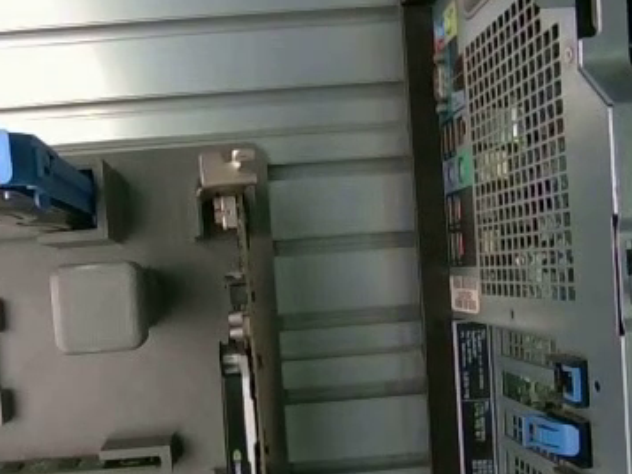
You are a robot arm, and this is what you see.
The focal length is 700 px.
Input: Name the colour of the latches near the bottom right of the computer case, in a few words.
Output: Blue and black
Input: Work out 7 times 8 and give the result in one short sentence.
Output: 7 times 8 is 56.
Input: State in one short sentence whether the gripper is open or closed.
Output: The gripper's fingers aren't clearly visible, so I can't tell whether it is open or closed.
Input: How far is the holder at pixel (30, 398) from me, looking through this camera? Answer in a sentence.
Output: The camera is separated from the holder at pixel (30, 398) by 34.3 centimetres.
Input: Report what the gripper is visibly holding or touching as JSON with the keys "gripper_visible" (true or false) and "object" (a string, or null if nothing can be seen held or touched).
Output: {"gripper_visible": false, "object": null}
